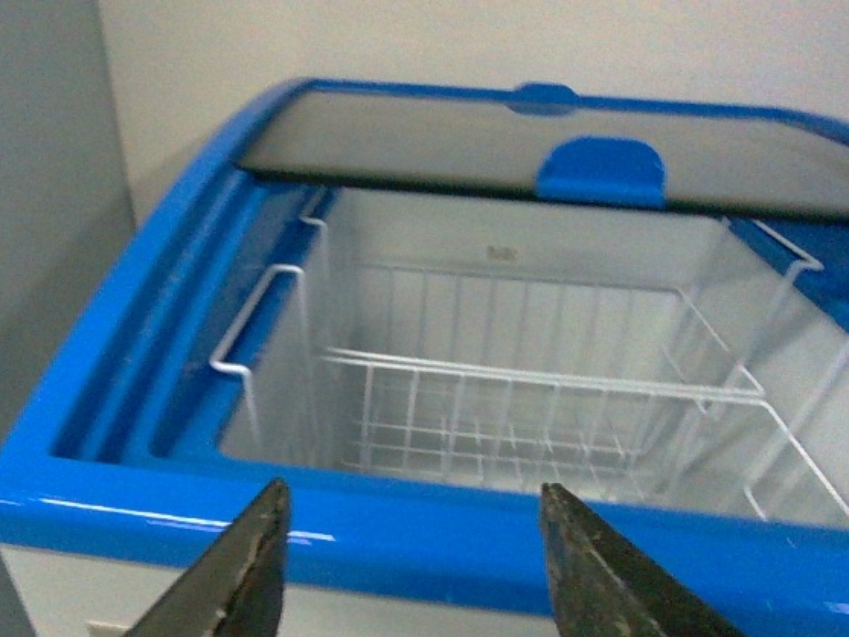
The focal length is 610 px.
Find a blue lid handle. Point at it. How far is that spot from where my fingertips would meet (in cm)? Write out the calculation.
Where the fingertips would meet: at (414, 502), depth ≈ 10.2 cm
Blue lid handle: at (613, 171), depth ≈ 38.3 cm
Forward = object depth - fingertip depth = 38.3 - 10.2 = 28.1 cm
Right of the fingertips ≈ 15.1 cm
Down from the fingertips ≈ -15.0 cm
Straight-line distance = sqrt(forward^2 + right^2 + down^2) = sqrt(28.1^2 + 15.1^2 + (-15.0)^2) = 35.3 cm
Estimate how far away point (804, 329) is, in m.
0.483
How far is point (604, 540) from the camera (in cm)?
8.3
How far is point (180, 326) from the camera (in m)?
0.314
